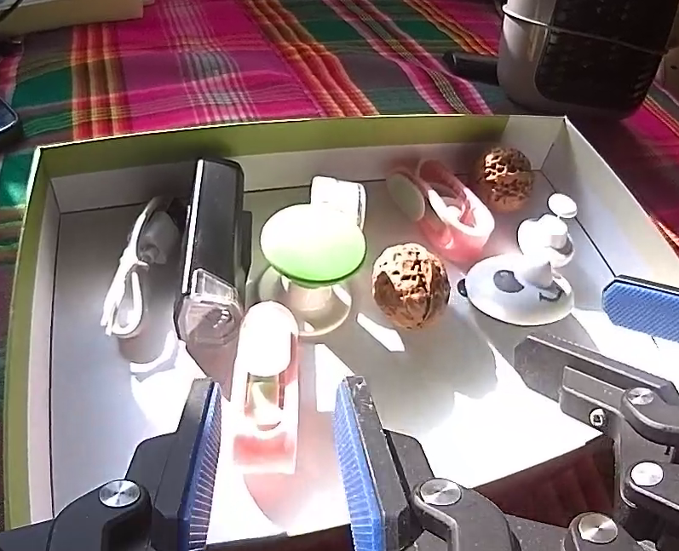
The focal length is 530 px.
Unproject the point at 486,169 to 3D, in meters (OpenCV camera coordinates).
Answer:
(0.065, -0.046, 0.221)

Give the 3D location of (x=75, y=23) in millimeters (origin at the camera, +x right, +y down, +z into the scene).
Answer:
(-179, -176, 301)

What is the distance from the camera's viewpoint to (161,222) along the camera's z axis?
18.1 centimetres

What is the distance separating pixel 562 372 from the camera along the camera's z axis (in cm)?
13.9

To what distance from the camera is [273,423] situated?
5.34 inches

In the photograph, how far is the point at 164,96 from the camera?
256 millimetres

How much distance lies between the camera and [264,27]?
1.084 feet

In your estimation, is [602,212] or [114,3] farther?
[114,3]

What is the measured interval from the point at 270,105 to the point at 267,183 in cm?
7.2

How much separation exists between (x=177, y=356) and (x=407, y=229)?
0.353 feet

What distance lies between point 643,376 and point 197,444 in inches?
4.24

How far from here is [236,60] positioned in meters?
0.289

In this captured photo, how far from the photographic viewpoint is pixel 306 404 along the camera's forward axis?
163 mm

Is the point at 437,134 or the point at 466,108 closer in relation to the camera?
the point at 437,134

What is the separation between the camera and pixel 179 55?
11.30 inches

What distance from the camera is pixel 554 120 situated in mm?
239

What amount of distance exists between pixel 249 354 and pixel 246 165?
90 mm

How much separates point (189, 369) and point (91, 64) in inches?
8.27

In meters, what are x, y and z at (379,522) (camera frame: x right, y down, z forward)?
(0.007, 0.039, 0.076)

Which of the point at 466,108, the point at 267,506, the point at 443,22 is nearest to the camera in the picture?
the point at 267,506

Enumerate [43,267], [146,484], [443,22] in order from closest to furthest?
[146,484], [43,267], [443,22]

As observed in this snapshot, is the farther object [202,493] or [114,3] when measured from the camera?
[114,3]

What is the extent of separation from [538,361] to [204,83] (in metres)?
0.224
